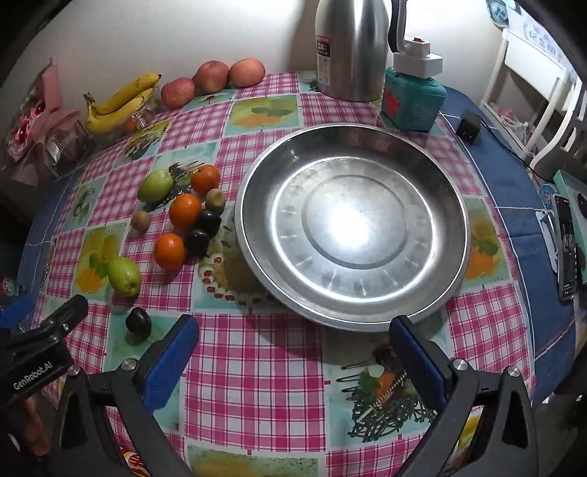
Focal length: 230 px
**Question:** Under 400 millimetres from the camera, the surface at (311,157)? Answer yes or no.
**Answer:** Yes

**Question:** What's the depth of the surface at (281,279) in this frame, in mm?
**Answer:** 188 millimetres

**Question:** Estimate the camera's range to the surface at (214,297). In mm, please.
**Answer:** 203 millimetres

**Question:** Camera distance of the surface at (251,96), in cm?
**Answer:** 34.6 centimetres

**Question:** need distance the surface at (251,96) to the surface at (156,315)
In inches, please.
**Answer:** 15.5 inches

